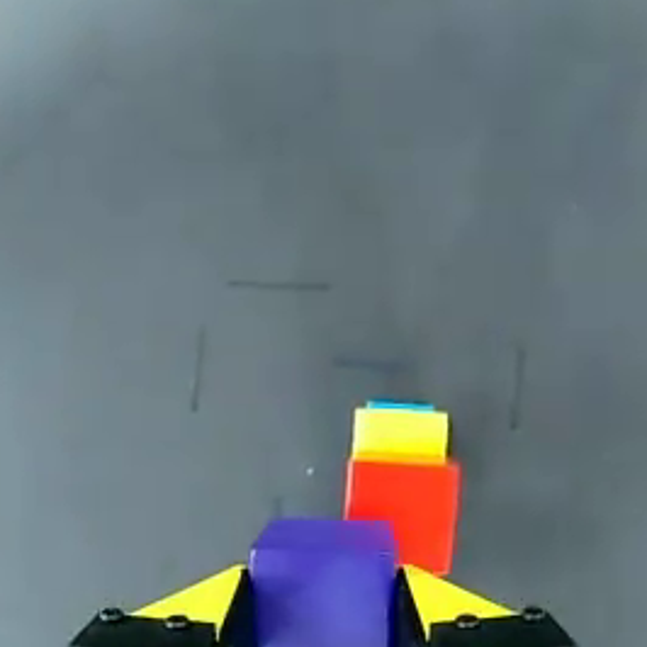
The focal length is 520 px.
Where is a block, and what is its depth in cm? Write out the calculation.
Location: (409, 494)
Edge pixels: (346, 508), (455, 520)
Span in the image = √((455 - 346)² + (520 - 508)²) = 110 px
Physical span ≈ 2.9 cm
Distance from the camera = focal length × physical span / span in the image = 520 × 2.9 / 110 = 13.7 cm
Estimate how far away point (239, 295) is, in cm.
26.1
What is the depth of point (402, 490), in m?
0.13
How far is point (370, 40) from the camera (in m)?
0.26
